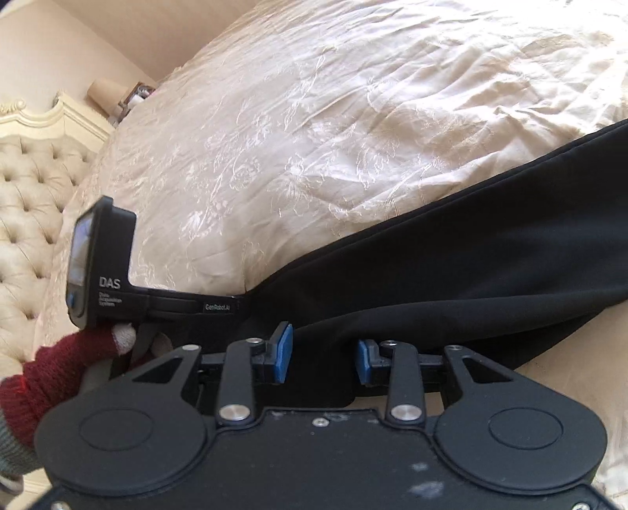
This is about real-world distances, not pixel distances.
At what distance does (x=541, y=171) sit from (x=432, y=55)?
8.86 inches

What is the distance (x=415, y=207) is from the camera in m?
0.230

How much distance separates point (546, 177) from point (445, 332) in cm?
15.6

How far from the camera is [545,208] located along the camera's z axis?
0.546 feet

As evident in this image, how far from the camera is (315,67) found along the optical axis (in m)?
0.402

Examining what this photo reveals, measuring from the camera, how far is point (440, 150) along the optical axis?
0.782 ft

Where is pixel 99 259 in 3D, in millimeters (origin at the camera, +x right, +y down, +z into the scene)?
(-146, 1, 149)

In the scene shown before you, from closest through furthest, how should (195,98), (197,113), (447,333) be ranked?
(447,333) → (197,113) → (195,98)

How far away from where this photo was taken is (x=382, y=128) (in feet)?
0.918

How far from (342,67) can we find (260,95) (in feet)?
0.580

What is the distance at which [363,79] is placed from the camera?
12.94 inches

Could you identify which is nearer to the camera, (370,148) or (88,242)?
(88,242)

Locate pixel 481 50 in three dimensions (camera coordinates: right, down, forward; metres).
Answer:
(0.196, -0.259, 0.253)

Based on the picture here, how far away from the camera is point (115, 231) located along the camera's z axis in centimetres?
16.0

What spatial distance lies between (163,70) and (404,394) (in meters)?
2.754

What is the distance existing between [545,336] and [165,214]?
1.764 feet

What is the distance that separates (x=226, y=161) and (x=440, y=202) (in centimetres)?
33.0

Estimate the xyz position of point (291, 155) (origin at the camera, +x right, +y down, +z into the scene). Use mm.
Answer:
(-37, -120, 328)

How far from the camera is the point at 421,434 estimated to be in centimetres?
4.9

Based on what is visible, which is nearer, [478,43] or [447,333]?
[447,333]

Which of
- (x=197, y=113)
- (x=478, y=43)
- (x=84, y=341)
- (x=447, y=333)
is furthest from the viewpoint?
(x=197, y=113)

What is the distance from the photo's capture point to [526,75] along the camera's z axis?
0.703ft

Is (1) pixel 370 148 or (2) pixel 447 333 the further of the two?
(1) pixel 370 148
